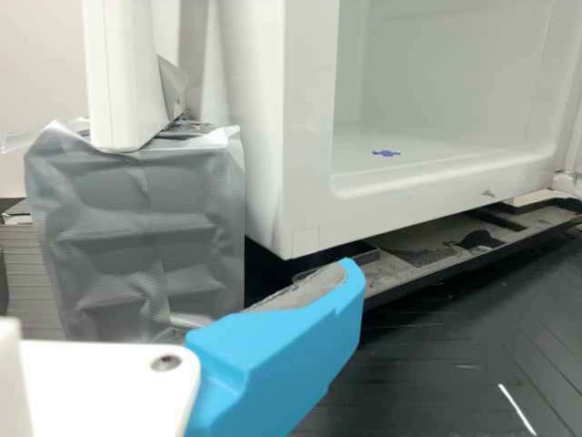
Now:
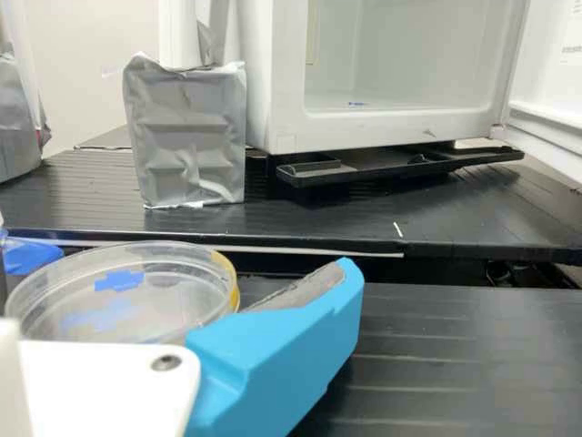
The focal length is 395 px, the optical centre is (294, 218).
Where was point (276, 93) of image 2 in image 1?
[291, 170]
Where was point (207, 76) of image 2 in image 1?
[178, 156]
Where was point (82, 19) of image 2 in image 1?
[21, 40]
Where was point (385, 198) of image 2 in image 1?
[456, 312]
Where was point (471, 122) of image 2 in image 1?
[534, 173]
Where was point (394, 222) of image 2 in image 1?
[500, 382]
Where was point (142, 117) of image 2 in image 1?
[65, 231]
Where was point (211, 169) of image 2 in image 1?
[189, 297]
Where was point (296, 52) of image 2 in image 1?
[320, 104]
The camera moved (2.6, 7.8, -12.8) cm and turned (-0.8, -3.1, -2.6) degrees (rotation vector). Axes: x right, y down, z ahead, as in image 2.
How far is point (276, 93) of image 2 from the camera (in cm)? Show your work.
In image 1: (291, 170)
Lens distortion: small
With the camera's turn undone = (291, 170) rotated by (0.8, 3.1, 2.6) degrees = (315, 165)
Shift in y = 165 - 93 = 72 px
Pixels from centre = 165 - 218 = -53 px
Depth = (focal length × move down - pixels from centre × move ahead) / shift = (395 × 7.8 - (-53) × (-12.8)) / 72 = (3081 - 678.4) / 72 = 2402.6 / 72 = 33.4 cm
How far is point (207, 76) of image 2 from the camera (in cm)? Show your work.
In image 1: (178, 156)
Lens distortion: small
With the camera's turn undone = (178, 156) rotated by (0.8, 3.1, 2.6) degrees = (204, 147)
Shift in y = 147 - 76 = 71 px
Pixels from centre = 147 - 218 = -71 px
Depth = (focal length × move down - pixels from centre × move ahead) / shift = (395 × 7.8 - (-71) × (-12.8)) / 71 = (3081 - 908.8) / 71 = 2172.2 / 71 = 30.6 cm
